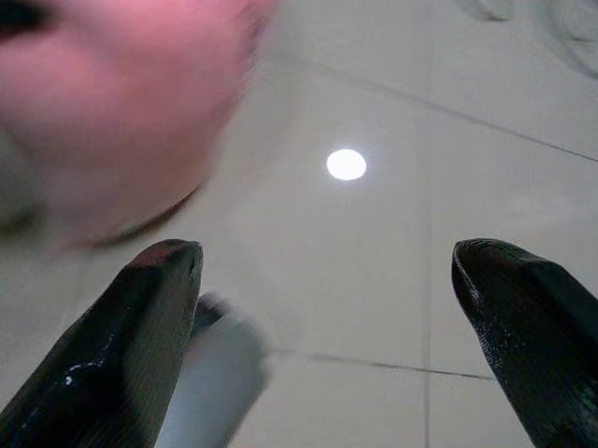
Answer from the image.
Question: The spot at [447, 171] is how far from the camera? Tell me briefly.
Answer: The camera sees the spot at [447, 171] at a depth of 79.7 cm.

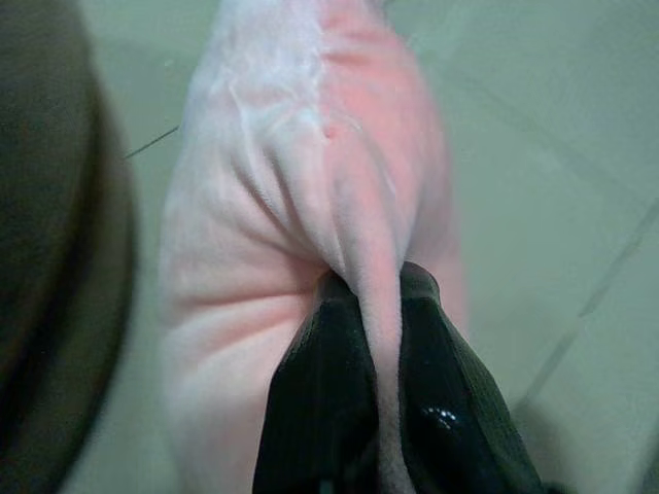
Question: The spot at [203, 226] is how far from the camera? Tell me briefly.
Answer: The camera sees the spot at [203, 226] at a depth of 12.5 cm.

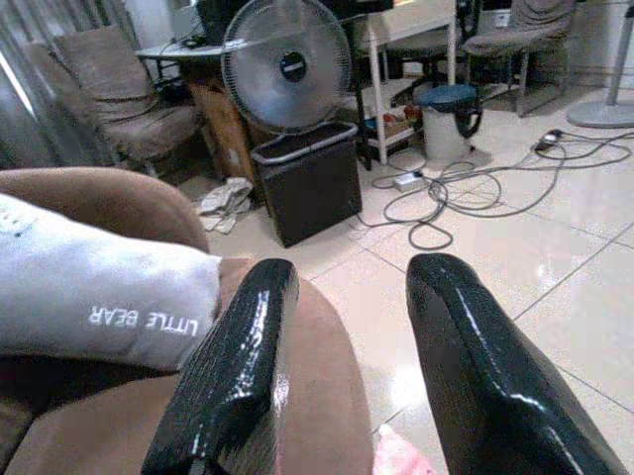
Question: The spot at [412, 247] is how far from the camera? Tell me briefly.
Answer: The camera sees the spot at [412, 247] at a depth of 139.2 cm.

